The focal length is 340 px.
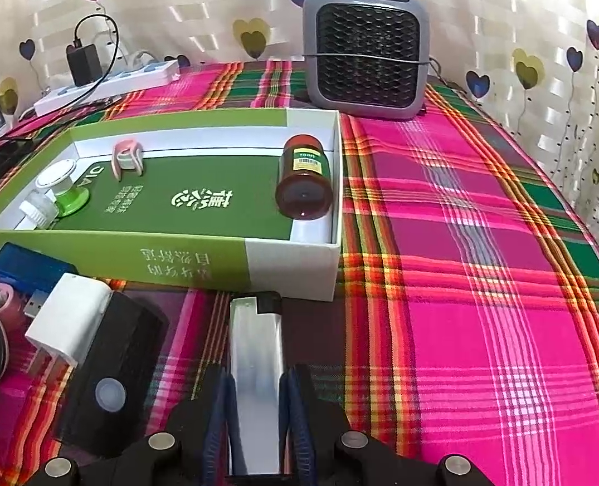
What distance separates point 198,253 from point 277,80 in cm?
36.2

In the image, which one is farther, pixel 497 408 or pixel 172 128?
pixel 172 128

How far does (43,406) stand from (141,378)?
2.11 inches

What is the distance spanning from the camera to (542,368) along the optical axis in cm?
12.8

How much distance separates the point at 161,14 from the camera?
0.444 meters

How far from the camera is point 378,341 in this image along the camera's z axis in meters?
0.140

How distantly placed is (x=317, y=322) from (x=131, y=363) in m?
0.080

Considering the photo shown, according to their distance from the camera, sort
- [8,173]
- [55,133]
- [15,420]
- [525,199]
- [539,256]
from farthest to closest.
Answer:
[55,133]
[8,173]
[525,199]
[539,256]
[15,420]

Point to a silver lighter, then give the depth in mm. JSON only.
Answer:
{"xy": [256, 378], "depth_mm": 113}

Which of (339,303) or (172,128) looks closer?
(339,303)

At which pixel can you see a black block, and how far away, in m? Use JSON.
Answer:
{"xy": [116, 372], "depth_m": 0.105}

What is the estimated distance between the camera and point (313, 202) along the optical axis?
0.185 meters

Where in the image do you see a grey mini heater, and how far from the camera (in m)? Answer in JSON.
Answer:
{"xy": [367, 55], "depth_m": 0.275}

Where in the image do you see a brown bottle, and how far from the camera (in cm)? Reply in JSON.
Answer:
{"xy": [304, 177], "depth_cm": 17.7}

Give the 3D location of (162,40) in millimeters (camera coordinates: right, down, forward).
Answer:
(-214, -356, 479)

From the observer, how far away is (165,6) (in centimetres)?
43.3

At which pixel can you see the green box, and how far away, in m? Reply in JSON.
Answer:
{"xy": [200, 266], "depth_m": 0.146}

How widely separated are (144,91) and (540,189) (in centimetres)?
49.1

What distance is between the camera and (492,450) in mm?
102

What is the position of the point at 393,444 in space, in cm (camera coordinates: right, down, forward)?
(3.7, 7.2, 10.7)

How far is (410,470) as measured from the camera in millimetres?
66

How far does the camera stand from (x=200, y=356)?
0.134 meters
